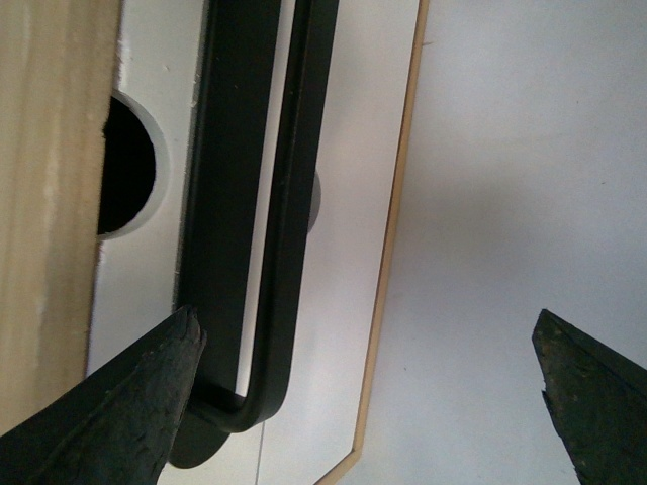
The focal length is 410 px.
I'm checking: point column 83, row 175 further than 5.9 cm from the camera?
yes

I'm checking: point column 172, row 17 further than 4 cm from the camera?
yes

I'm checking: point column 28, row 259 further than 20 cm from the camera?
no

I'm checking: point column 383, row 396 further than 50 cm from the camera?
no

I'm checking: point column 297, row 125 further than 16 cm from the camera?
no

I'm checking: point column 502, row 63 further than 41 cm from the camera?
no

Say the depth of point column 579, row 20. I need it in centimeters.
21.6 cm

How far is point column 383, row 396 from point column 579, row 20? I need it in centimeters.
25.3 cm

